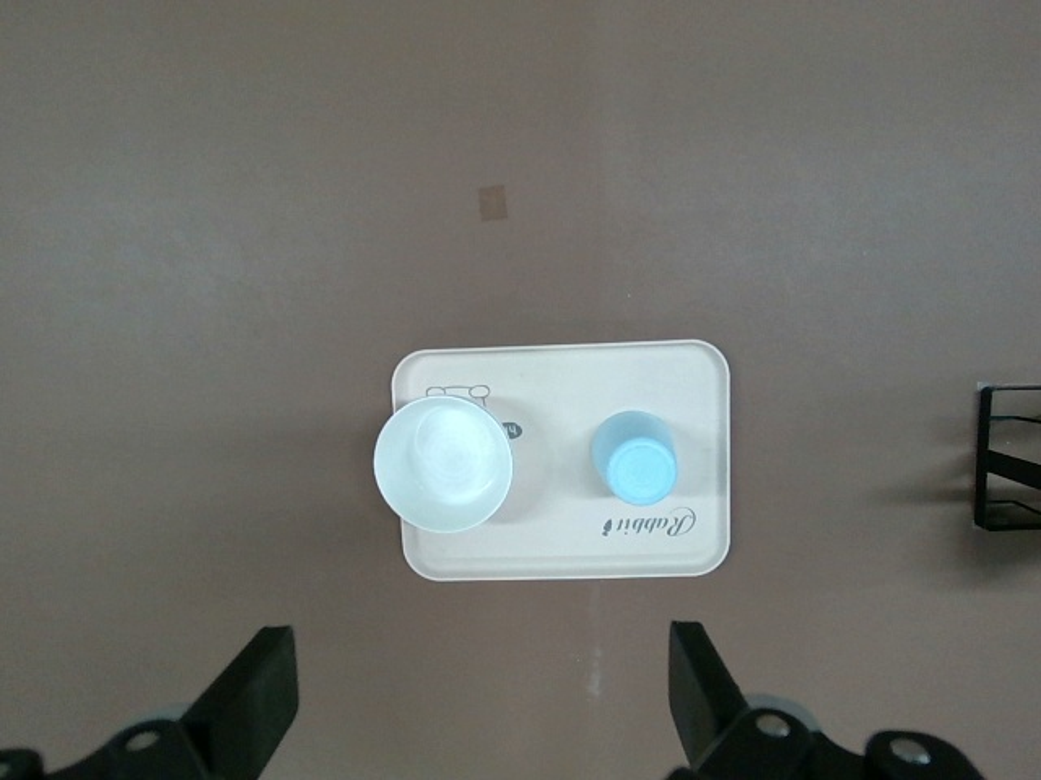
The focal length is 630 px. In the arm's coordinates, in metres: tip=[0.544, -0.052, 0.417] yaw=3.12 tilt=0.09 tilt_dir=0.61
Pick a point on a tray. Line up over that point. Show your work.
Tray: pixel (553, 381)
Spot straight below the gripper: (548, 399)
Offset right in the image ≈ 0.006 m
Offset up in the image ≈ 0.017 m
Image right, in the arm's axes = (cos(yaw), sin(yaw)) = (cos(3.12), sin(3.12)) = (-1.000, 0.022)
Image up, in the arm's axes = (-sin(yaw), cos(yaw)) = (-0.022, -1.000)
Move = offset right × image right + offset up × image up = 0.006 × (-1.000, 0.022) + 0.017 × (-0.022, -1.000) = (-0.006, -0.017) m
New position = tip + move = (0.544, -0.052) + (-0.006, -0.017) = (0.538, -0.069) m
Distance to move = √((-0.006)² + (-0.017)²) = 0.018 m
Lined up already (within 0.02 m)? 0.018 < 0.02, so yes
